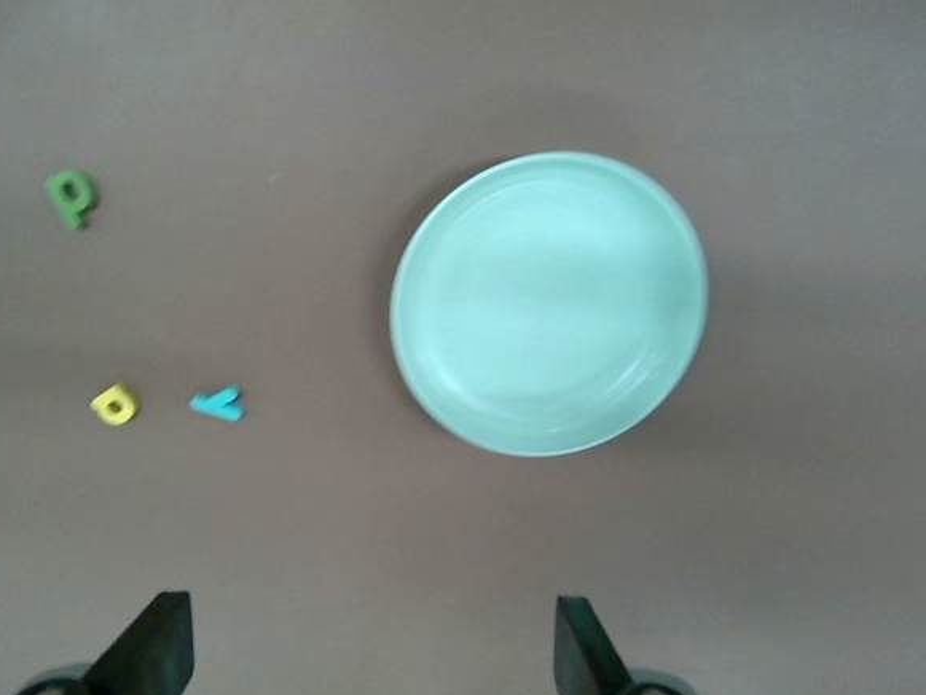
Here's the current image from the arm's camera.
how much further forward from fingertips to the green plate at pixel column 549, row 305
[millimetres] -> roughly 258 millimeters
